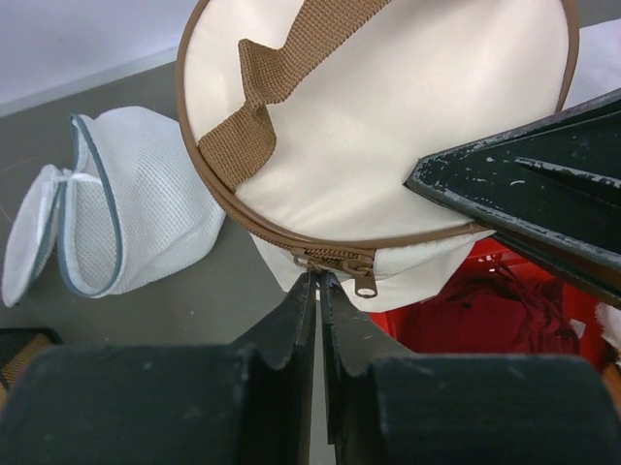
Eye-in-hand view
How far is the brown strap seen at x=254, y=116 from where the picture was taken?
approx. 14 centimetres

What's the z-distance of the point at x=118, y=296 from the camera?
approx. 44 centimetres

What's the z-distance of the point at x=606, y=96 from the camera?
approx. 12 centimetres

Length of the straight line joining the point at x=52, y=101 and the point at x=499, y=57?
approx. 58 centimetres

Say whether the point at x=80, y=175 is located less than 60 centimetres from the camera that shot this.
yes

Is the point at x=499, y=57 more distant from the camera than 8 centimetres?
yes

